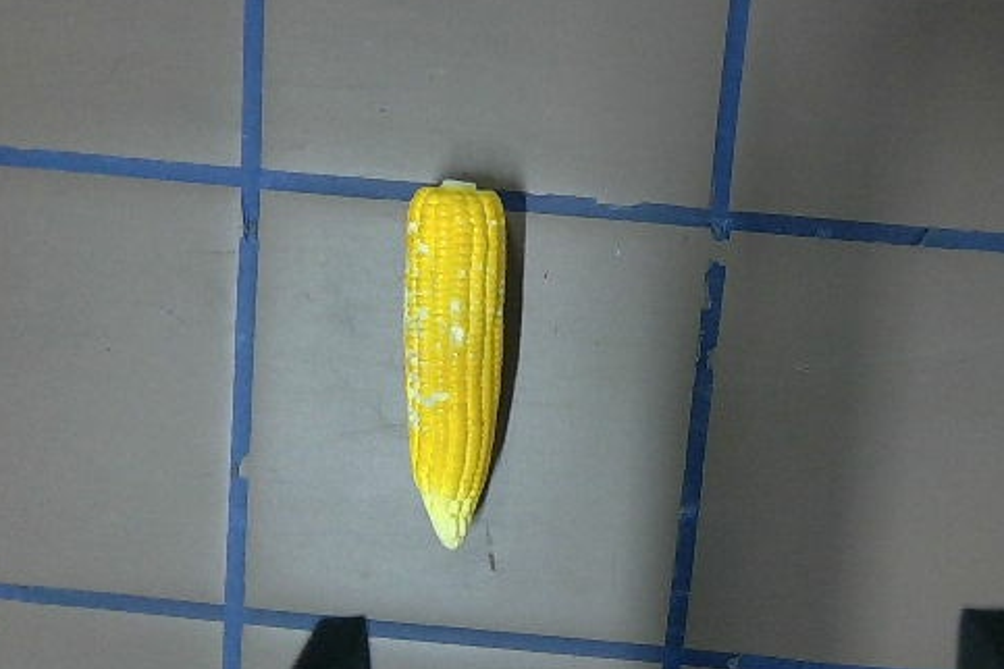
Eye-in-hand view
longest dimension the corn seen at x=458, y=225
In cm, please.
19.1 centimetres
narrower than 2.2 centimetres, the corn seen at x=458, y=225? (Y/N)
N
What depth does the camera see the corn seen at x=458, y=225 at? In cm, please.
46.1 centimetres
